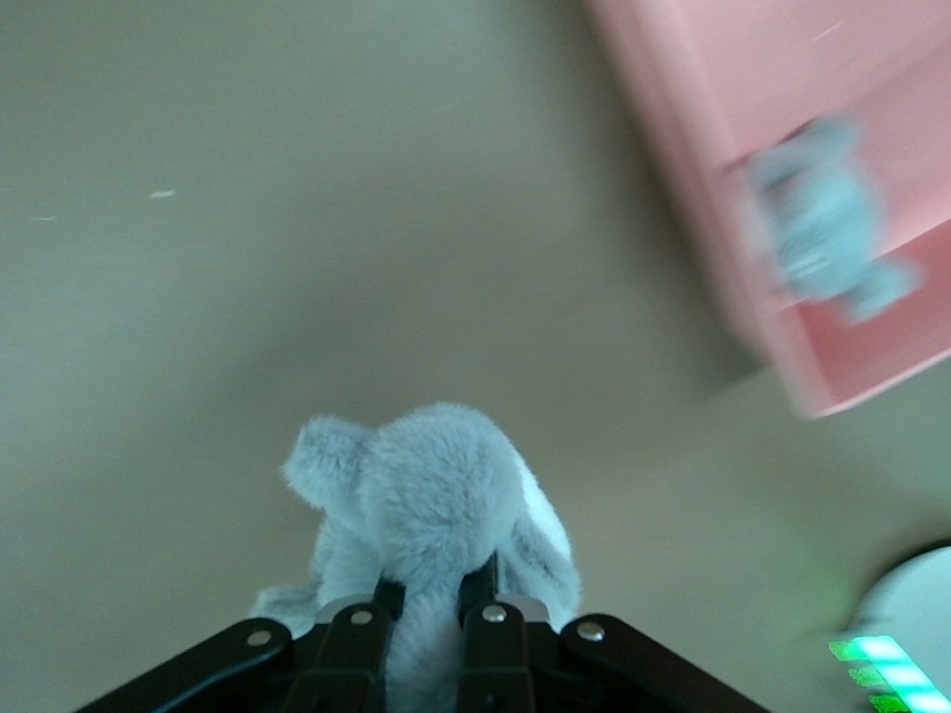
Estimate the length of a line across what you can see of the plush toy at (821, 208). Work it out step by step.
Actual span ≈ 12.2 cm
Opposite edges: (790, 137), (869, 316)
Span in pixels = sqrt((869 - 790)^2 + (316 - 137)^2) = 196 px
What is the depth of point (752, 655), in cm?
55.2
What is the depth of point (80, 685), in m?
0.49
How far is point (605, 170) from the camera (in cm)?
34.7
